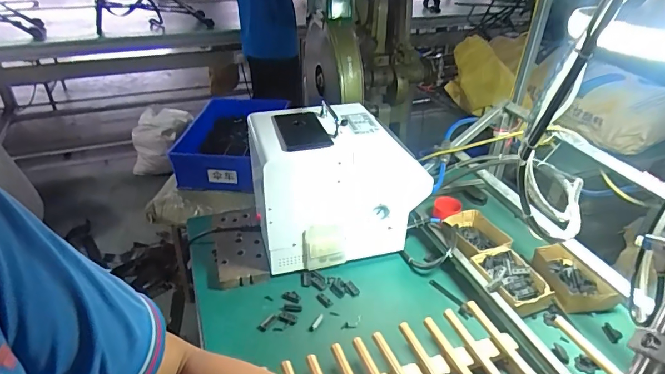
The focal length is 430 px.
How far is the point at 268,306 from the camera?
2.790ft

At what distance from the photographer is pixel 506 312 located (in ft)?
2.616

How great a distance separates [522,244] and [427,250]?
29.9 centimetres

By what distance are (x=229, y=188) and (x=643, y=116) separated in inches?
55.56

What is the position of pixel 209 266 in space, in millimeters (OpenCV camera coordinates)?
(-274, 177, 954)

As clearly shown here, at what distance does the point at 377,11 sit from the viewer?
1.405 metres

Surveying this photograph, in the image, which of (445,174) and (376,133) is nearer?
(376,133)

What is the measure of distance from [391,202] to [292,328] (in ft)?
1.041

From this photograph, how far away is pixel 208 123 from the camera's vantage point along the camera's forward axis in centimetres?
213.2

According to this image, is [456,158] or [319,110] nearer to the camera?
[319,110]

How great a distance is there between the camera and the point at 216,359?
32.9 cm

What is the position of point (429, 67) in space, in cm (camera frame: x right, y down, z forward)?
(33.0, -40.6, 145.1)

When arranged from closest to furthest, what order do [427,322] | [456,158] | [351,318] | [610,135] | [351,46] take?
[427,322]
[351,318]
[456,158]
[351,46]
[610,135]

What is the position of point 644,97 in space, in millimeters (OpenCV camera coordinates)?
(998, -287, 1363)

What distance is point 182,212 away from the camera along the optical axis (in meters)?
1.527

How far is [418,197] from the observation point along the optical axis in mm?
907

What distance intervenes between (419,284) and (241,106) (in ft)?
4.589

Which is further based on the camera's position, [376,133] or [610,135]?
[610,135]

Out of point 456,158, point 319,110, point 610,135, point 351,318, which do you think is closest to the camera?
point 351,318

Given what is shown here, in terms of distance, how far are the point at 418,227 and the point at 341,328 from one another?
318mm

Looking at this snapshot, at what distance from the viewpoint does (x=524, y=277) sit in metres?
0.837

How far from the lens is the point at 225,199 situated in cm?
153.9

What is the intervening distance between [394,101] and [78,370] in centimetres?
138.7
